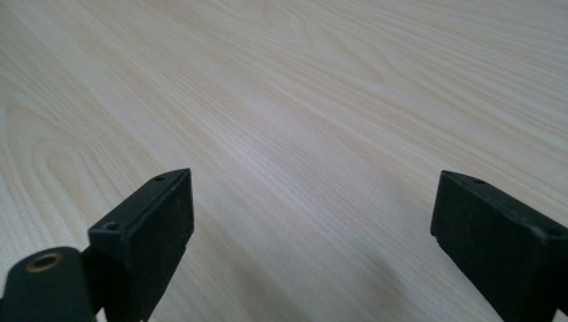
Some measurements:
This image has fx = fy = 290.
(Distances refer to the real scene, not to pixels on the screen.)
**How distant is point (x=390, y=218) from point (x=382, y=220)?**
4 millimetres

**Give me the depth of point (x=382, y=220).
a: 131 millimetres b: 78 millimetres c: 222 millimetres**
a

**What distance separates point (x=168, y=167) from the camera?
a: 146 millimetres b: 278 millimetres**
a

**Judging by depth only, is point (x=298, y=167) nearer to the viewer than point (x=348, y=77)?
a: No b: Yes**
b

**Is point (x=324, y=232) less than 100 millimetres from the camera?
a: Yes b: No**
b

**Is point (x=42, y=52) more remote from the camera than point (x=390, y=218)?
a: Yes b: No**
a

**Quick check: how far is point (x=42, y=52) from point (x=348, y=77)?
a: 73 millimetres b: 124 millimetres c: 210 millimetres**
c

